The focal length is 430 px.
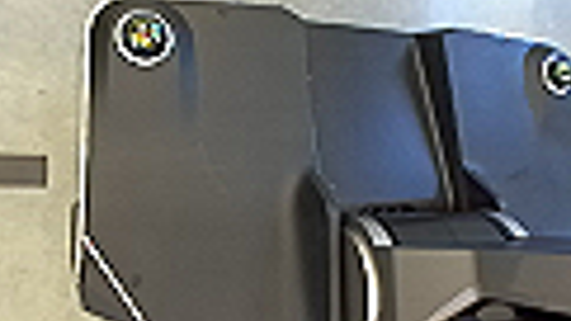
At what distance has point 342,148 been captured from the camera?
506 mm

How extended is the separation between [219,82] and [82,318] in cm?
46.7

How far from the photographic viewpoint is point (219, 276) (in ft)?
1.324

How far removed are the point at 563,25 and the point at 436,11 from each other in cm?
36.8

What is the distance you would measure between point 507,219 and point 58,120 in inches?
25.48

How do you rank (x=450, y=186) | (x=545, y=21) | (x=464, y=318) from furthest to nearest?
(x=545, y=21)
(x=450, y=186)
(x=464, y=318)

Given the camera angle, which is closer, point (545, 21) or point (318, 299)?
point (318, 299)

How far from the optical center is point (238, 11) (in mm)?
470

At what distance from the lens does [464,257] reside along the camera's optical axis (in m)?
0.307

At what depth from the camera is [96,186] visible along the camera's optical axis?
0.400m

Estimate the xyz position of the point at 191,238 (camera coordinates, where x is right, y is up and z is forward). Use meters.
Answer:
(-0.089, -0.074, 0.408)

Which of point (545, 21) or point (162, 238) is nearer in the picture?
point (162, 238)

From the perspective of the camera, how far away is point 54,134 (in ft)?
2.235

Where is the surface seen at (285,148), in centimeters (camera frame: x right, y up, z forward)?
(0.0, 1.2, 44.8)

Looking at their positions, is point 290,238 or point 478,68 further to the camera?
point 478,68

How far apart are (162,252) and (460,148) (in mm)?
368

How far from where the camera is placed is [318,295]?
0.404m

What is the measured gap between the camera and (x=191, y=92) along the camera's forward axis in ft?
1.436

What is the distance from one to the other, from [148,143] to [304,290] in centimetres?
20.6

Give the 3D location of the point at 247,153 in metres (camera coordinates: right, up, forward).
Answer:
(-0.038, 0.007, 0.438)

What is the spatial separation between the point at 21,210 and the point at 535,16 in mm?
1127

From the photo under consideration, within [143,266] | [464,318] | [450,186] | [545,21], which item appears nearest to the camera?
[464,318]

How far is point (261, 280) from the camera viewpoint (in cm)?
41.0
